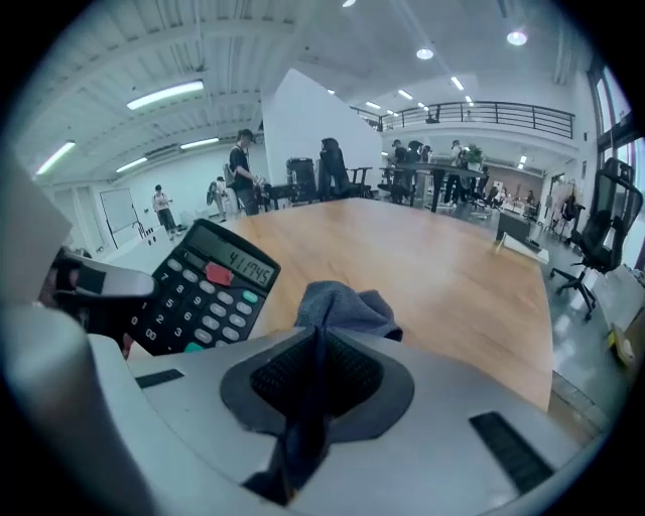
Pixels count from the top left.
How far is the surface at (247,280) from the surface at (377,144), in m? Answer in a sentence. It's about 5.73m.
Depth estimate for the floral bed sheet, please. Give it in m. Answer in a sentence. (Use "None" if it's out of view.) None
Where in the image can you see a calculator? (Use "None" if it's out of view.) (205,289)
